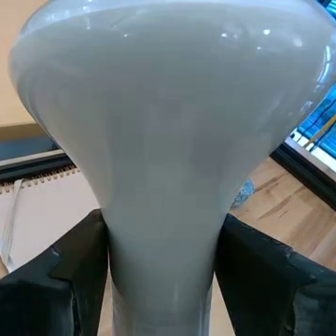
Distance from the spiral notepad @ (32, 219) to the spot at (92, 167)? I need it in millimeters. roughly 251 millimeters
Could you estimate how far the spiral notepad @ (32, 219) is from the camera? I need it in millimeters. Its depth is about 293 millimeters.
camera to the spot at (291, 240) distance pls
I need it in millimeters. Around 498 millimeters.
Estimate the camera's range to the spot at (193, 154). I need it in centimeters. I'd say 7 centimeters.
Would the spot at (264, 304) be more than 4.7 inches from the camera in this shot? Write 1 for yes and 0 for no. 0
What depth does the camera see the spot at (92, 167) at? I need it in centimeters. Its depth is about 8 centimeters.
